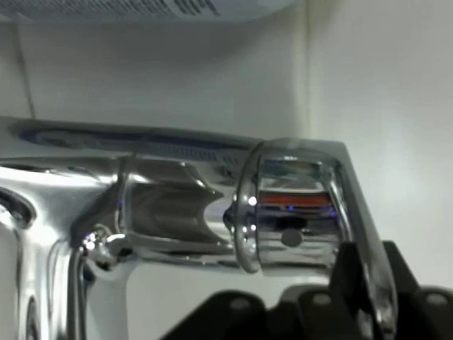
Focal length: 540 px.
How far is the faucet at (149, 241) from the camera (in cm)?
21.0
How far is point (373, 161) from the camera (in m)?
0.257
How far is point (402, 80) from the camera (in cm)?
23.8
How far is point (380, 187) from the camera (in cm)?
26.2
